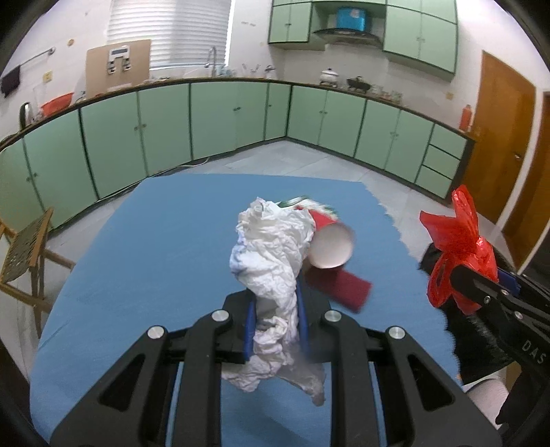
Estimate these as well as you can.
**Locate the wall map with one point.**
I'd need a view that shows the wall map, and this one doesn't.

